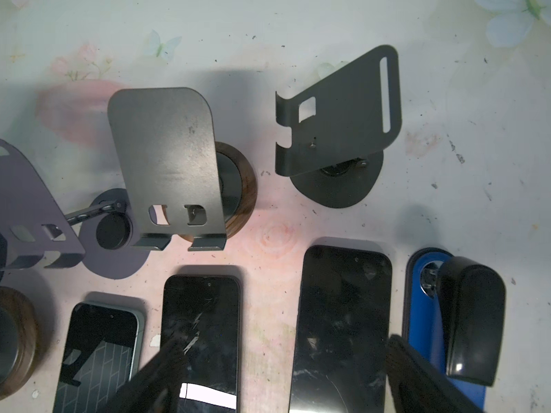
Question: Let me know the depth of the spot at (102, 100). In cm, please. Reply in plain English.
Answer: The range from the camera to the spot at (102, 100) is 27.1 centimeters.

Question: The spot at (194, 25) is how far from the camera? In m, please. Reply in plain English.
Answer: In camera coordinates, the spot at (194, 25) has a depth of 0.272 meters.

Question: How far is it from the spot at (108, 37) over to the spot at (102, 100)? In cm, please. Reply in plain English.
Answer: Taking depth into account, the spot at (108, 37) and the spot at (102, 100) are 7.6 centimeters apart.

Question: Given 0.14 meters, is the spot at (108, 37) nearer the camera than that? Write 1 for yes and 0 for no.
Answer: 0

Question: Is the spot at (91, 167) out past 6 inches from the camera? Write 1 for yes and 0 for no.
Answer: 1

